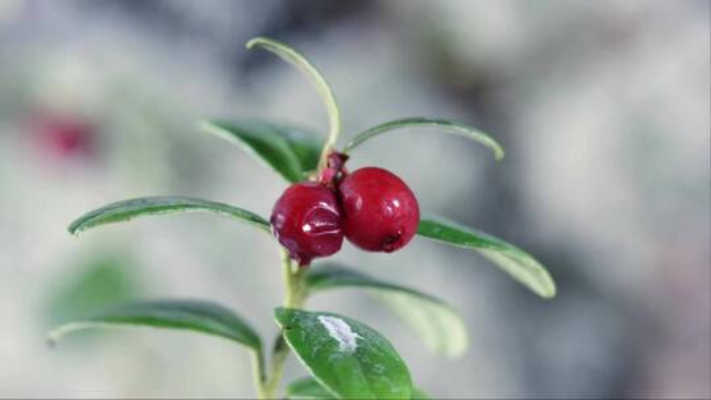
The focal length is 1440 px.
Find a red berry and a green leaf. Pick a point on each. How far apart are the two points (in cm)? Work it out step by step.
Red berry: at (378, 209), depth ≈ 12.1 cm
Green leaf: at (170, 319), depth ≈ 14.5 cm
Gap in the image plane ≈ 2.3 cm
Depth gap = 14.5 − 12.1 = 2.4 cm
Distance = √(gap in the image plane² + depth gap²) = √(2.3² + 2.4²) = 3.3 cm
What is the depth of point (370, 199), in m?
0.121
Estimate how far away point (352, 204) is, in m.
0.122
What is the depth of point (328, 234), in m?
0.121
